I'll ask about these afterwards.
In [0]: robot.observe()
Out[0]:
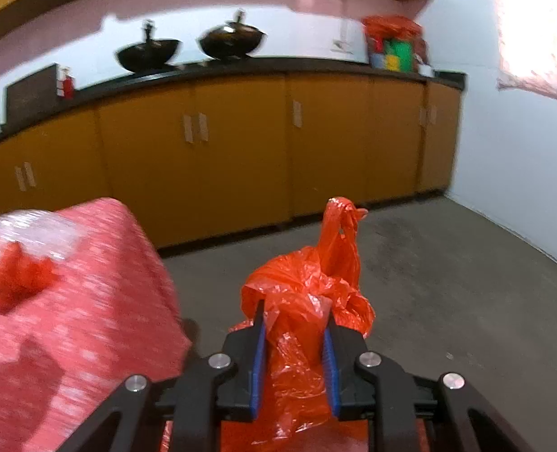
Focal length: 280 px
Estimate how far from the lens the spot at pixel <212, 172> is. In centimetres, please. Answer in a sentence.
From the viewpoint of this photo, the spot at pixel <212, 172> is 107.6 cm away.
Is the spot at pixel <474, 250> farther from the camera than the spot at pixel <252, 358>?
Yes
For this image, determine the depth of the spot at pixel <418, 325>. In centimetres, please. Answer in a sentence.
The depth at the spot at pixel <418, 325> is 76.2 cm.
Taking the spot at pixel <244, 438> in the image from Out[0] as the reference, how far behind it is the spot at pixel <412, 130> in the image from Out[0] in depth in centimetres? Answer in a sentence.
The spot at pixel <412, 130> in the image from Out[0] is more remote from the camera than the spot at pixel <244, 438> in the image from Out[0] by 121.2 cm.
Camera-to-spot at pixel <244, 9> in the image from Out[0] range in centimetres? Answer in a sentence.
The range from the camera to the spot at pixel <244, 9> in the image from Out[0] is 124.6 cm.
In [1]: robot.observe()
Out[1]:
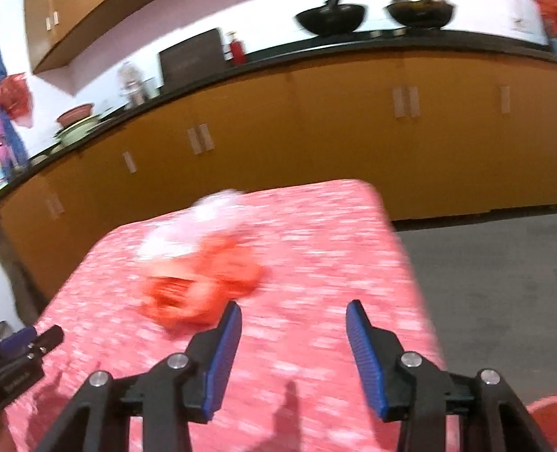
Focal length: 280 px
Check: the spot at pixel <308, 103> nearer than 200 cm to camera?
Yes
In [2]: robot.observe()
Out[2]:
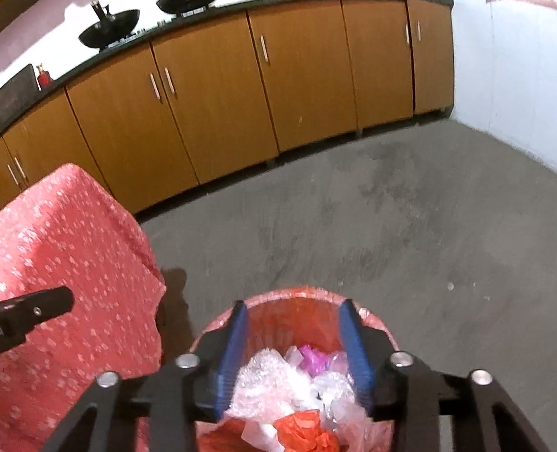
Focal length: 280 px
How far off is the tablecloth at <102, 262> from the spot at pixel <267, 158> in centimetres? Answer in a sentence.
The tablecloth at <102, 262> lies at a distance from the spot at pixel <267, 158> of about 91.9 cm.
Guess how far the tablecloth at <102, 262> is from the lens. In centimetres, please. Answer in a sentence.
Relative to the camera, the tablecloth at <102, 262> sits at a depth of 43.1 cm.
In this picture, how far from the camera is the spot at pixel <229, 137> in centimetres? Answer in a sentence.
The spot at pixel <229, 137> appears at a camera distance of 110.8 cm.
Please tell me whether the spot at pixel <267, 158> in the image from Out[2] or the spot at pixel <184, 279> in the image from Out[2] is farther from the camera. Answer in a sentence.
Depth comparison of the spot at pixel <267, 158> in the image from Out[2] and the spot at pixel <184, 279> in the image from Out[2]: the farther is the spot at pixel <267, 158> in the image from Out[2].
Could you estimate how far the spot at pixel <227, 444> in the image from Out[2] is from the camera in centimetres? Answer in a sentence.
The camera is separated from the spot at pixel <227, 444> in the image from Out[2] by 26.2 cm.
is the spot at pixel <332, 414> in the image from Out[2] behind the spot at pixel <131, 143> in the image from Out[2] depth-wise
No
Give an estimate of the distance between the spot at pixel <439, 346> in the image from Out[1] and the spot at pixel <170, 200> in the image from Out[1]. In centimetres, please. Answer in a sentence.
The distance of the spot at pixel <439, 346> in the image from Out[1] from the spot at pixel <170, 200> in the image from Out[1] is about 119.7 cm.
